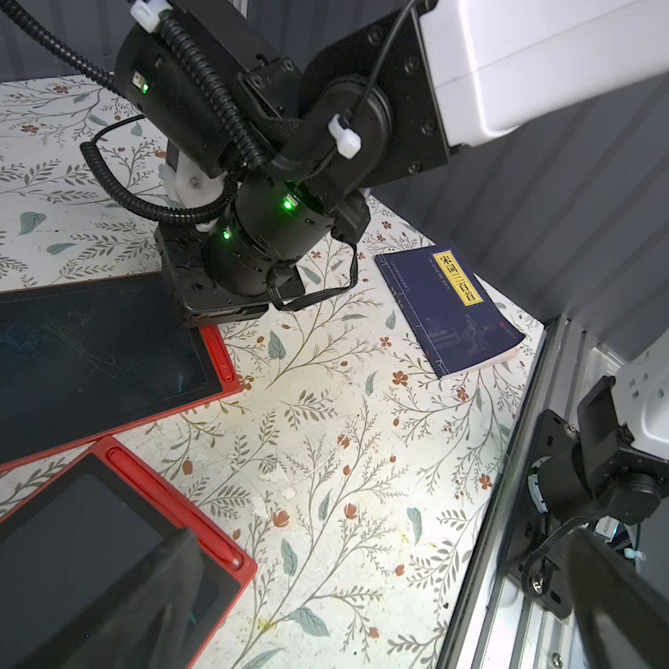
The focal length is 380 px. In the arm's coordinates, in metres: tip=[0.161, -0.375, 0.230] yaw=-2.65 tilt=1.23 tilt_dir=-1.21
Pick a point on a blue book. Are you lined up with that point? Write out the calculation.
Blue book: at (446, 312)
Spot straight below the gripper: (263, 636)
Error right in the picture ≈ 0.163 m
Error up in the picture ≈ 0.315 m
Picture right, in the arm's axes = (cos(yaw), sin(yaw)) = (cos(-2.65), sin(-2.65)) = (-0.882, -0.472)
Picture up, in the arm's axes = (-sin(yaw), cos(yaw)) = (0.472, -0.882)
Move = error right * picture right + error up * picture up = 0.163 * (-0.882, -0.472) + 0.315 * (0.472, -0.882) = (0.005, -0.355) m
Goal = tip + move = (0.161, -0.375) + (0.005, -0.355) = (0.166, -0.730) m
Distance to move = sqrt(0.005^2 + (-0.355)^2) = 0.355 m
Lined up (within 0.02 m)? 0.355 >= 0.02, so no
